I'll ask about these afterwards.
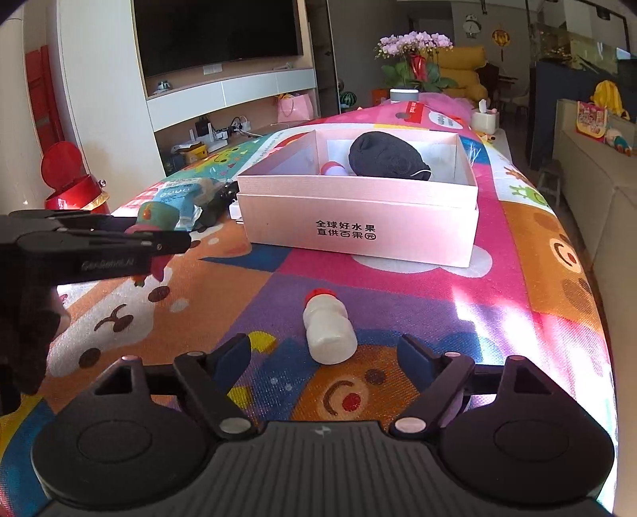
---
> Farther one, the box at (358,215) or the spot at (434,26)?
The spot at (434,26)
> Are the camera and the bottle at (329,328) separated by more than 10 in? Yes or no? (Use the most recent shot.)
No
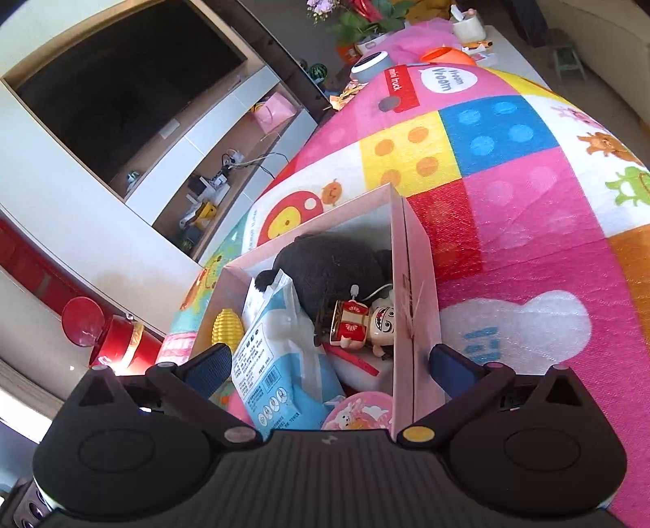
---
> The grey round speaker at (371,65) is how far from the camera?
13.9 in
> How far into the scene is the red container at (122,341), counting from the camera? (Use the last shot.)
32.1 in
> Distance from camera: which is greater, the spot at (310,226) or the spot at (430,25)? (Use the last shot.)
The spot at (430,25)
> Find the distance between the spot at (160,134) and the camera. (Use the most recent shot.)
60.5 in
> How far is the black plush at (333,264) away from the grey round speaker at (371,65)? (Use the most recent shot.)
13.1 in
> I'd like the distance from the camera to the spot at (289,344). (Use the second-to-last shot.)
7.0 in
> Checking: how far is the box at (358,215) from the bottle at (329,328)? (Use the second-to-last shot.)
4.0 in
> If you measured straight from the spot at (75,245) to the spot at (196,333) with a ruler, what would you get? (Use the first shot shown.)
4.1 in
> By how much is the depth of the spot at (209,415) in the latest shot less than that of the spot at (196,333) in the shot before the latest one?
5.2 in
